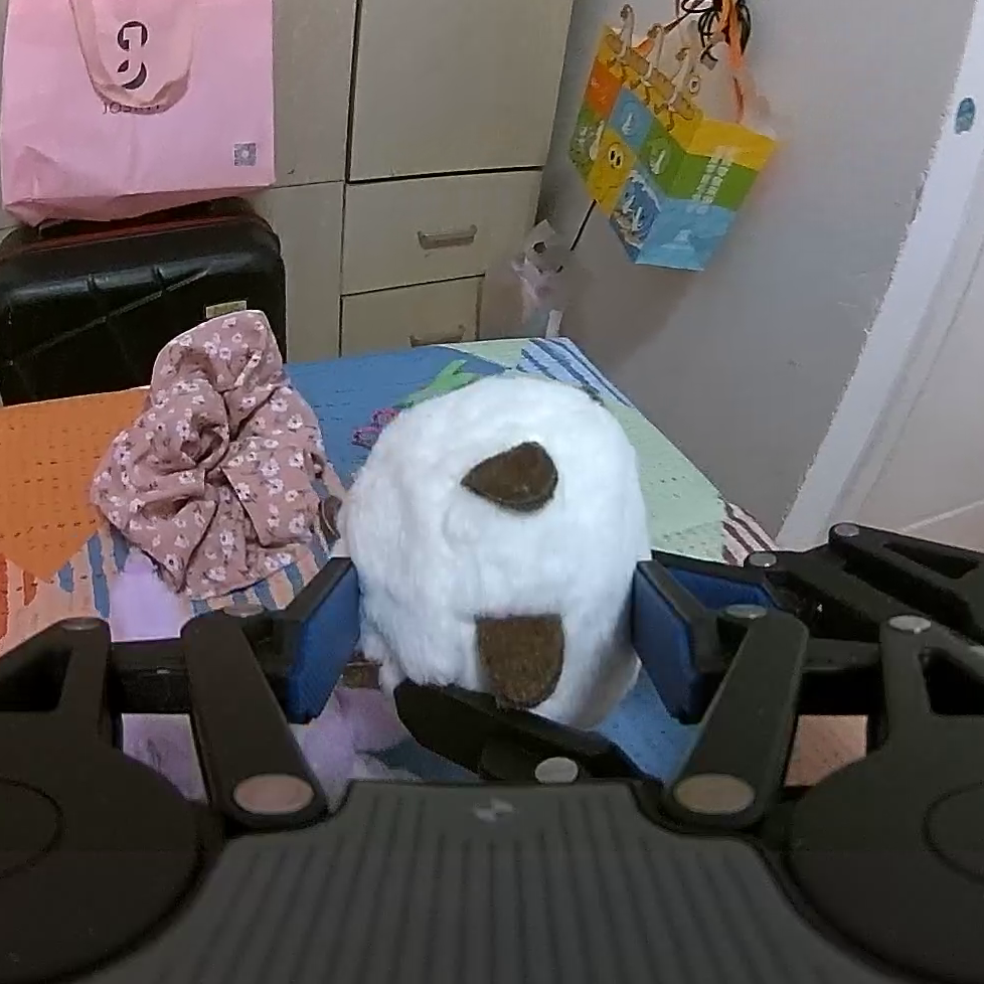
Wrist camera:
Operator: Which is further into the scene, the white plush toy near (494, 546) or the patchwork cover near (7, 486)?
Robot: The patchwork cover
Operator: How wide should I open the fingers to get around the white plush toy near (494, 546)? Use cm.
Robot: 6.5 cm
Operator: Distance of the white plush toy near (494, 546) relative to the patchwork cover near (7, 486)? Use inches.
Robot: 9.8 in
